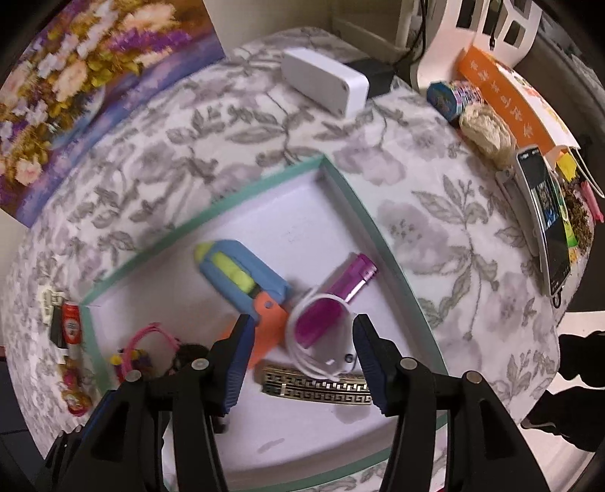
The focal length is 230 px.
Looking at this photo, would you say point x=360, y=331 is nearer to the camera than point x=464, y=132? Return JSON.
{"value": true}
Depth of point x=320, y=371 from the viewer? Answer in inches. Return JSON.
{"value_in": 5.2}
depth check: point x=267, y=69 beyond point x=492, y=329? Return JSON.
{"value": true}
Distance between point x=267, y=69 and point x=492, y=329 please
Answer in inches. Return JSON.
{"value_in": 15.9}
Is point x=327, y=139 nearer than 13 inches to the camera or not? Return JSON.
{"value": true}
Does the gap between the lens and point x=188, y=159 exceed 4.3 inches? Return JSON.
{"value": true}
